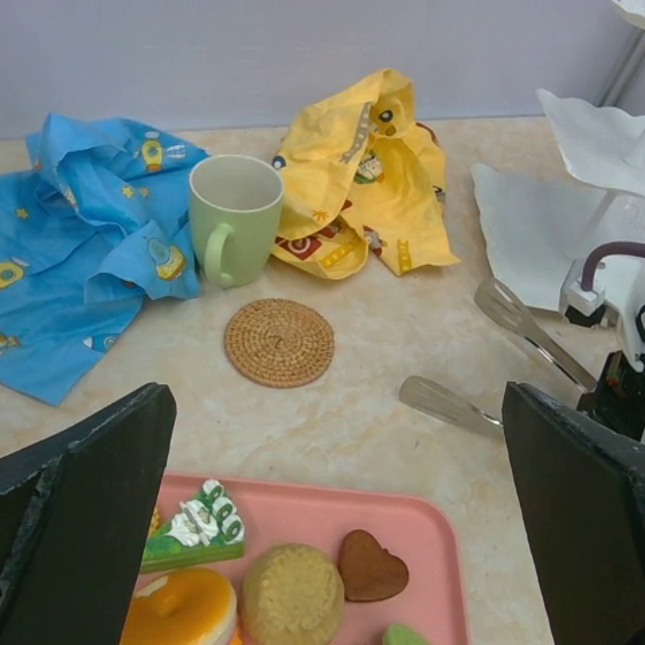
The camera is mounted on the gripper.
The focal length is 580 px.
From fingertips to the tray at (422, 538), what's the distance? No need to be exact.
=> roughly 314 millimetres
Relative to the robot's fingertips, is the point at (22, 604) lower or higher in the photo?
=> lower
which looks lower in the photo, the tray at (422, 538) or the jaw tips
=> the tray at (422, 538)
